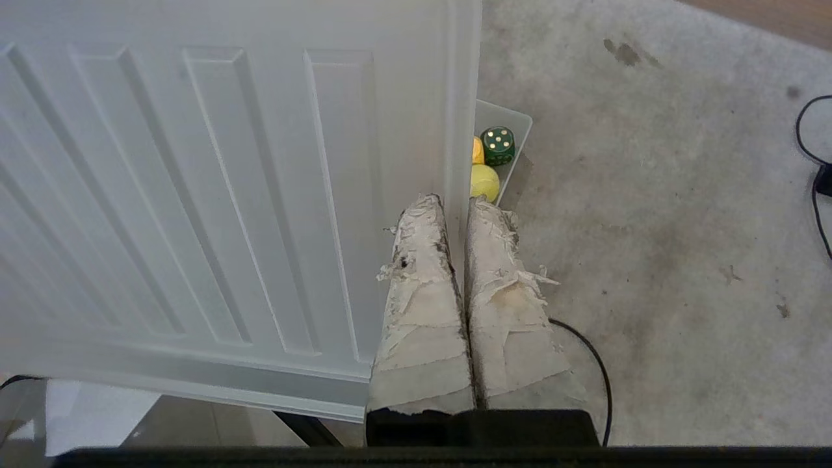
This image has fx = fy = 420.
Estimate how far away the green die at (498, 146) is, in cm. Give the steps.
Real size: about 5.9 cm
Endpoints: (495, 127), (502, 164)
Size in the image = sqrt((502 - 495)^2 + (164 - 127)^2) = 38 px
Distance = focal length * real size / size in the image = 420 * 5.9 / 38 = 65.2 cm
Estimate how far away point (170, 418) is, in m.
0.395
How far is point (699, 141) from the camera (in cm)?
68.1
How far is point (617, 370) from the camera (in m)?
0.588
